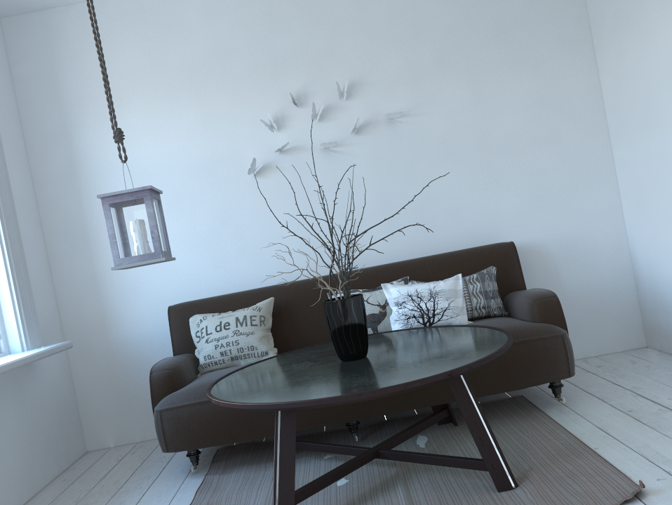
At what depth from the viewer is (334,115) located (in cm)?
397

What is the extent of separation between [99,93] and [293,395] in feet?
8.83

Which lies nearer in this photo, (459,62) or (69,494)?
(69,494)

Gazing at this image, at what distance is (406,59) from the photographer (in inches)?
156

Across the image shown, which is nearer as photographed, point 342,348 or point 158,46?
point 342,348

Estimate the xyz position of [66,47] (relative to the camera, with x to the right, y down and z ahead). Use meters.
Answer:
(-1.70, -1.30, 3.94)

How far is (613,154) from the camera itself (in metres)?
3.98

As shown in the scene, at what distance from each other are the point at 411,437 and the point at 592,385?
1.17 m

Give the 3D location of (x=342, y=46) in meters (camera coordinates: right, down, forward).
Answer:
(0.04, -1.30, 3.96)

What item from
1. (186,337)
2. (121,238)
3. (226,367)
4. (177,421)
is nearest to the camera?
(121,238)

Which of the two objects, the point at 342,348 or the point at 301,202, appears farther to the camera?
the point at 301,202

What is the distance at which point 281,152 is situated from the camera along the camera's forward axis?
396cm

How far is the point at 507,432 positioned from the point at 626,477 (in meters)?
0.73

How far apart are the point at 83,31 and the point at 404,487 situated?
11.0 ft

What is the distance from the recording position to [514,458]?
8.27ft

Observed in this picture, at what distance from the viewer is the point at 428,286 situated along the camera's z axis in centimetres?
344

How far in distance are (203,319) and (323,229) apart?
3.13ft

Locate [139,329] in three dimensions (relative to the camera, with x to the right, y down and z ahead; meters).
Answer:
(-1.26, 0.49, 3.95)

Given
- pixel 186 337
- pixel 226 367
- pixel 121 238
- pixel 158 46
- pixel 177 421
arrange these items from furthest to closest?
pixel 158 46, pixel 186 337, pixel 226 367, pixel 177 421, pixel 121 238

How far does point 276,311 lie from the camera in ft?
12.1

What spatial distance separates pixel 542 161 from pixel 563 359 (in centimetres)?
146

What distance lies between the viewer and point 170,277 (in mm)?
3955

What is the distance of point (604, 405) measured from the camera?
9.85ft
